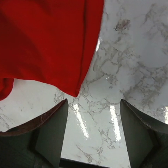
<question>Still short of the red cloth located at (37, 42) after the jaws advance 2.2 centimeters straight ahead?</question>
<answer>yes</answer>
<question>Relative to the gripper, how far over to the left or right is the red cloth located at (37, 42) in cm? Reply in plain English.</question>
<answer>Centering the tool tip on the red cloth located at (37, 42) calls for a sideways translation of 5.7 centimeters to the left.</answer>
